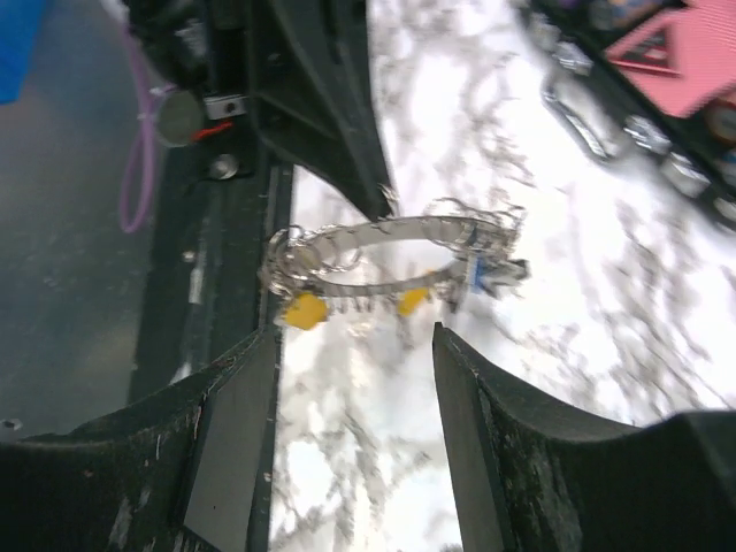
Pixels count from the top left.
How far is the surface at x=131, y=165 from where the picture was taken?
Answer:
51.2 cm
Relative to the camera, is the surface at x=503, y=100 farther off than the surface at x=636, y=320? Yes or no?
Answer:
yes
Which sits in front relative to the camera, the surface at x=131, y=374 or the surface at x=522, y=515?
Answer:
the surface at x=522, y=515
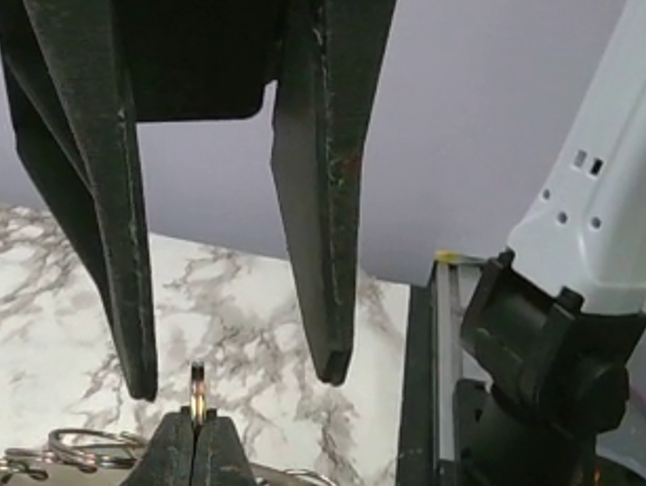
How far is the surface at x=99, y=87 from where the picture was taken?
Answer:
14.1 cm
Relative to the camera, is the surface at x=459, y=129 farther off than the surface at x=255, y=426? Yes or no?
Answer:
yes
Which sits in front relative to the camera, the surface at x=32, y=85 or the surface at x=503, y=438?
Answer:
the surface at x=32, y=85
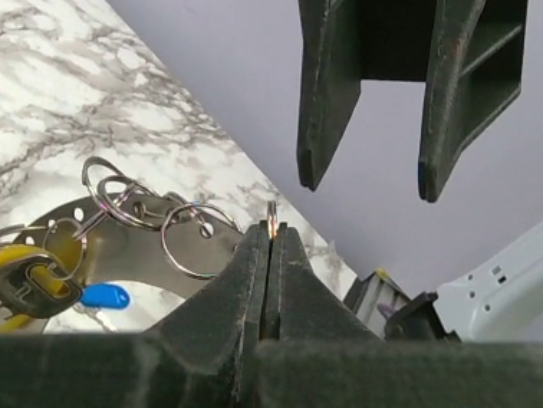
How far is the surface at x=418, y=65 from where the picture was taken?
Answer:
20.9 cm
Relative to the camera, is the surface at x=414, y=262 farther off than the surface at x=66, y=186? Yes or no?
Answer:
yes
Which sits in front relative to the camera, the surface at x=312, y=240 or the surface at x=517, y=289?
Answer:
the surface at x=517, y=289
